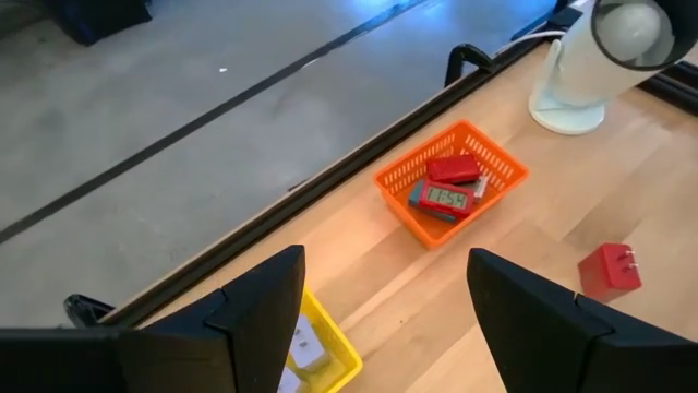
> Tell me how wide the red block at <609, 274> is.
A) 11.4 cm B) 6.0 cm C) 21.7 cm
B
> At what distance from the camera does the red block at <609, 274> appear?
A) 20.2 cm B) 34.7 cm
B
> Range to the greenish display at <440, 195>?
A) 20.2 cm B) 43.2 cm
B
